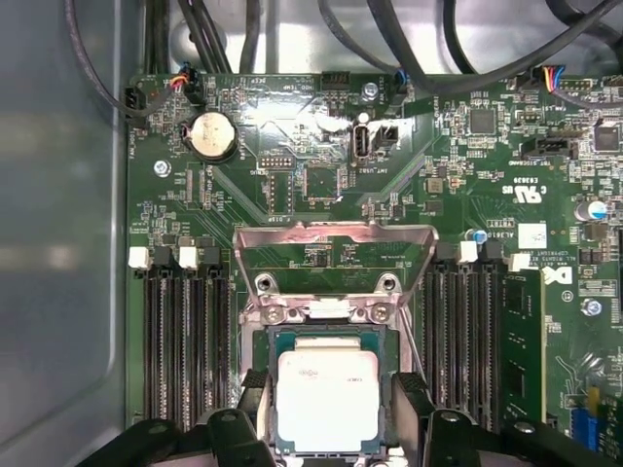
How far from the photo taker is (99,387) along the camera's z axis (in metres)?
0.157

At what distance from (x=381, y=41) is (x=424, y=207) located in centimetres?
8.8

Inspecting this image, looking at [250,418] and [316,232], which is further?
[316,232]

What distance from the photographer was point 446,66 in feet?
0.626

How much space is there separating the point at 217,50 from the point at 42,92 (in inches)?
3.53

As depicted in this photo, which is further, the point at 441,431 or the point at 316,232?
the point at 316,232

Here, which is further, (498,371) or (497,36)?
(497,36)

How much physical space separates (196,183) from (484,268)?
133mm

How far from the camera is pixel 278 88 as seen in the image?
0.584 ft

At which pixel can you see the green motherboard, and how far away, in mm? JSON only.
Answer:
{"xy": [293, 165], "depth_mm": 177}

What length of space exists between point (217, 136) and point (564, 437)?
16.1cm

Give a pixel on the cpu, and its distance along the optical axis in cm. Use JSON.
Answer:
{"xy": [328, 394], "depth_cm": 16.1}

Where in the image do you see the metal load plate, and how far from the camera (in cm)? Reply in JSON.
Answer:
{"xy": [331, 234], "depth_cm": 17.6}

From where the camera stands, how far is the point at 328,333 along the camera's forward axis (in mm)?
169

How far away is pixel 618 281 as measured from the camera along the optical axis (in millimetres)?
177

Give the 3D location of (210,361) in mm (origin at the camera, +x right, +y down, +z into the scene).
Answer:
(-45, 56, 173)

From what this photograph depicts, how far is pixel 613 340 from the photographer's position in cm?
17.6

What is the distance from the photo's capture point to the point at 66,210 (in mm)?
137

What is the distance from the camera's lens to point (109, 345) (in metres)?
0.166

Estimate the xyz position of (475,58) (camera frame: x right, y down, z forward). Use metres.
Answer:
(0.083, -0.091, 0.192)
